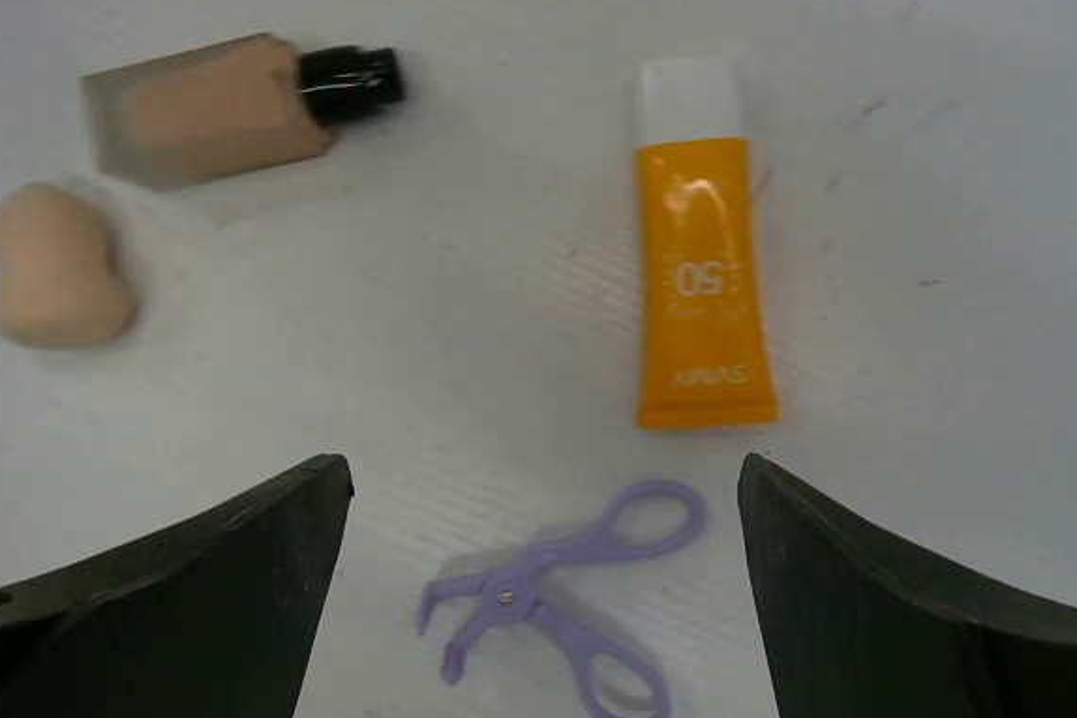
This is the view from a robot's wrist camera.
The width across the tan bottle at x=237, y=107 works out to 3.9 centimetres.
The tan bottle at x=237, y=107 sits 22.5 centimetres from the camera.
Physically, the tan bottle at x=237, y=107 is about 10.1 centimetres in length.
